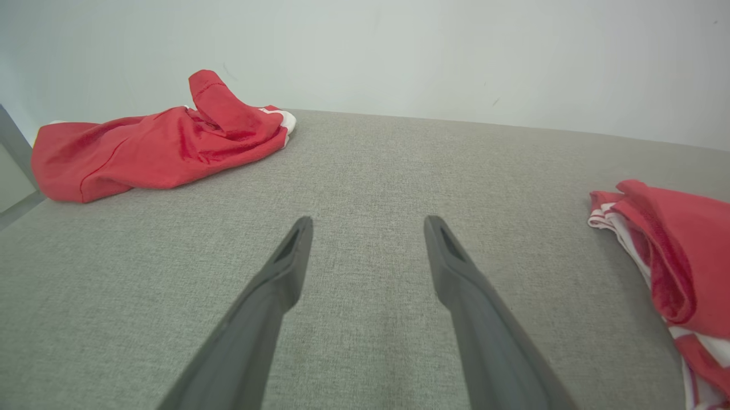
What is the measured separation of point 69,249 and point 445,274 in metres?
0.286

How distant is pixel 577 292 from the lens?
192mm

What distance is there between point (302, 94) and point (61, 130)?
40.9 cm

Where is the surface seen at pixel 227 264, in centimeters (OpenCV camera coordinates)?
(-10.1, 3.4, 19.9)

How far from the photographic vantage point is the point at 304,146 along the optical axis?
325 millimetres

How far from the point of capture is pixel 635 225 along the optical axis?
200 millimetres

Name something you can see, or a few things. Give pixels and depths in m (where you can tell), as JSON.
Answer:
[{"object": "crumpled garment", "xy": [153, 143], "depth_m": 0.259}, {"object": "folded garment", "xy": [673, 267]}]

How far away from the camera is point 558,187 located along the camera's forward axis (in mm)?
279

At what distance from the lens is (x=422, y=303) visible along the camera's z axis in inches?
7.17

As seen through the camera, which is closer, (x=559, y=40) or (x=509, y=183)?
(x=509, y=183)

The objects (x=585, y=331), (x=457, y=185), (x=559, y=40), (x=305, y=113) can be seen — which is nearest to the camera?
(x=585, y=331)

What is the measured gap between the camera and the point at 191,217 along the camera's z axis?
23.1 cm

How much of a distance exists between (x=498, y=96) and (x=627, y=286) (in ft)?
1.638

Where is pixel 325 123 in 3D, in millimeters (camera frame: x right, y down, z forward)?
(-58, -136, 391)

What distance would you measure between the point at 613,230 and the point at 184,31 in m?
0.772

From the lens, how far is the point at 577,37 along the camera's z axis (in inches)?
19.83

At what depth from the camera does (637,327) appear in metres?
0.176

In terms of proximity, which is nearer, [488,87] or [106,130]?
[106,130]
